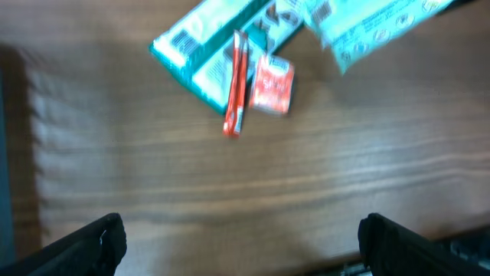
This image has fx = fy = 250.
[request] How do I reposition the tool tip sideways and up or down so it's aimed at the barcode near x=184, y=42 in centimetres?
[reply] 8.5 centimeters left and 4.0 centimeters up, roughly.
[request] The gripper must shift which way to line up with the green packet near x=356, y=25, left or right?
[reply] Right, that's it.
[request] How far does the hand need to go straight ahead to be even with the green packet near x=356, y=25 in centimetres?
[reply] 18.4 centimeters along the approach axis.
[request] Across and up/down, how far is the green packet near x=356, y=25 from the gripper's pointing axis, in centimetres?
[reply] It's 10.4 centimeters right and 6.5 centimeters up.
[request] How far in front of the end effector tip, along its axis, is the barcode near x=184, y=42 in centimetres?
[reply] Looks like 30.0 centimeters.
